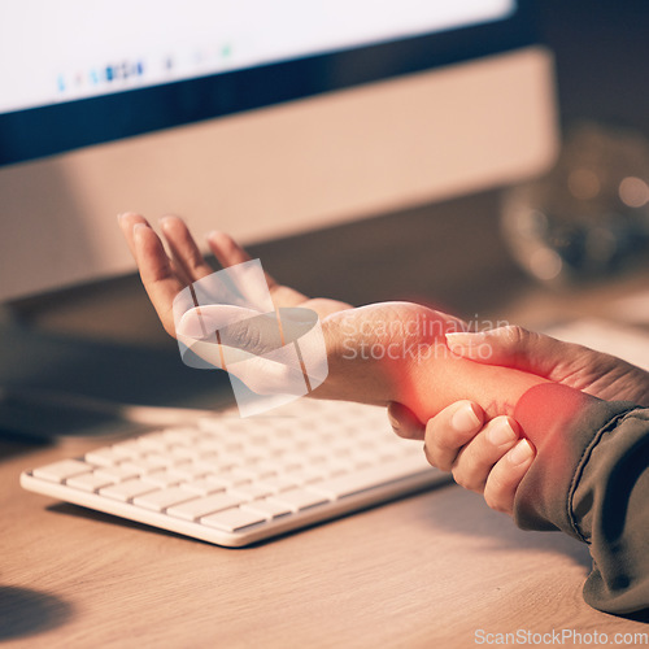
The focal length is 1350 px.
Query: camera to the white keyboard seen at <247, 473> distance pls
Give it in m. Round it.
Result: 0.65 m, roughly.
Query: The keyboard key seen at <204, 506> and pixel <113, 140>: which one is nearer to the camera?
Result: Looks like the keyboard key seen at <204, 506>.
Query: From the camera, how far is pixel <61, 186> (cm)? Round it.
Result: Maybe 74 cm.
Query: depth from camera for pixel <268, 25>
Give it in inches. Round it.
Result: It's about 31 in away.
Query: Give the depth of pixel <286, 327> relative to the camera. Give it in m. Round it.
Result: The camera is 0.59 m from pixel <286, 327>.
